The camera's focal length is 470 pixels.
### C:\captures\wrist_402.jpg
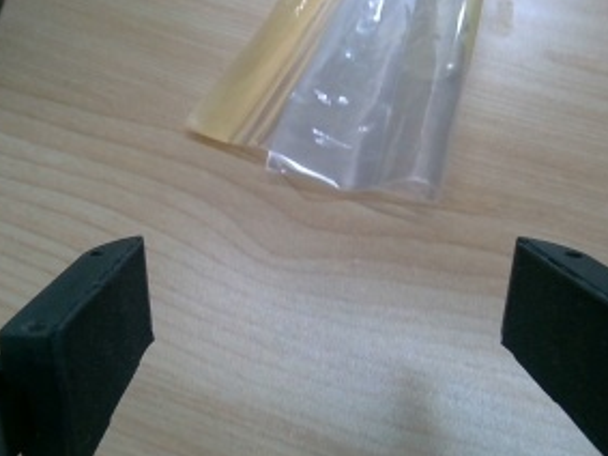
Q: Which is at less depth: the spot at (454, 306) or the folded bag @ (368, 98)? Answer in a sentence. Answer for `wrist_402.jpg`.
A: Checking the spot at (454, 306) against the folded bag @ (368, 98), the one with less depth is the spot at (454, 306).
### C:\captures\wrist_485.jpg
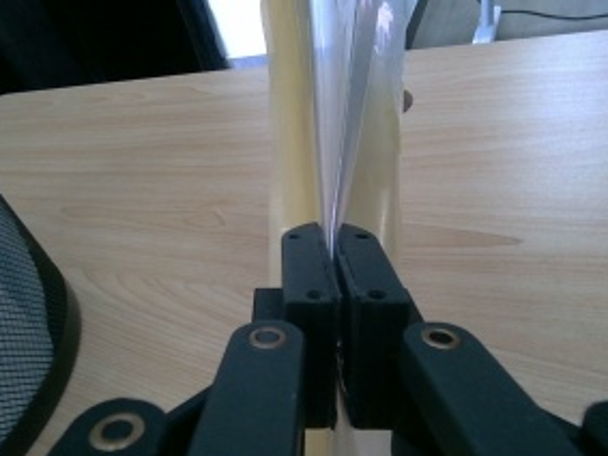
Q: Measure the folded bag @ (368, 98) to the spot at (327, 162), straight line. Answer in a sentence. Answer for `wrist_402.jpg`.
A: The segment joining the folded bag @ (368, 98) and the spot at (327, 162) has a length of 34 mm.
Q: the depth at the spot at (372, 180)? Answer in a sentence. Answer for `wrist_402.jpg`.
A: From the lens, the spot at (372, 180) is about 161 mm away.
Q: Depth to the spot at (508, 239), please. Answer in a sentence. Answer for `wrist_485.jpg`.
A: The picture puts the spot at (508, 239) at a depth of 229 mm.
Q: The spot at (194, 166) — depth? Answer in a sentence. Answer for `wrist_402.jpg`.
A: Seen from the camera, the spot at (194, 166) lies at a depth of 171 mm.
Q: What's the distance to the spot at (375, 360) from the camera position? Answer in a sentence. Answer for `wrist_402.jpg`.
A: The distance from the camera to the spot at (375, 360) is 136 mm.
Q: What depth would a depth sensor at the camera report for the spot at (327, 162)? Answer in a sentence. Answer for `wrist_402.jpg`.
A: By my estimate, the spot at (327, 162) is 166 mm from the camera.
